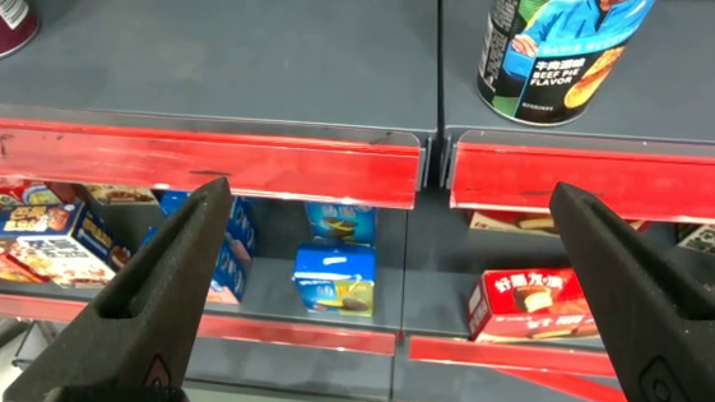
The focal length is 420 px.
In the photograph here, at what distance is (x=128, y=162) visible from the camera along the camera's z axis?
0.872ft

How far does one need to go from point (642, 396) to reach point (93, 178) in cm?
30.6

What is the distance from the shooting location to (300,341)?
2.008 feet

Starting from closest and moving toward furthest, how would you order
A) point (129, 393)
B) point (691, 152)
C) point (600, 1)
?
point (129, 393) < point (600, 1) < point (691, 152)

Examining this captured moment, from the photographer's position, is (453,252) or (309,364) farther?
(309,364)

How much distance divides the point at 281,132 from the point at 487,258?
18.68 inches

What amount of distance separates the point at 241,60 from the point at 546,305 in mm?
432

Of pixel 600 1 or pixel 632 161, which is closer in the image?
pixel 600 1

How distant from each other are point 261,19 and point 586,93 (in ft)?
0.74

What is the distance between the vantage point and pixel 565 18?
7.70 inches

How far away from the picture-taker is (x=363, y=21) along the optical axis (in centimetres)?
30.6

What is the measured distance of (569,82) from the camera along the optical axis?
0.22 meters

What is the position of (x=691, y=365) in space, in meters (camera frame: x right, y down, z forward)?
(0.057, 0.028, 0.070)

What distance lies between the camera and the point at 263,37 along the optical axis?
0.30 m

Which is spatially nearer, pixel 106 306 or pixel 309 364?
pixel 106 306

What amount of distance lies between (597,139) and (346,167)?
0.15 metres

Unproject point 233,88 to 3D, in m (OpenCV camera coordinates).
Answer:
(-0.080, -0.072, 0.269)

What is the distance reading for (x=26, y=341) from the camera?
1.04 m

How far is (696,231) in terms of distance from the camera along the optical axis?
1.943ft

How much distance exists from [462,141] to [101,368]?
0.22 m

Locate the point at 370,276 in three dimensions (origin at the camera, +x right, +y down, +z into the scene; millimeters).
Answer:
(15, 91, 501)

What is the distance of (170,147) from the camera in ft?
0.84

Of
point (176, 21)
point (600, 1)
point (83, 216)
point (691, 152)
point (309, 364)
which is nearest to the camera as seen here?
point (600, 1)
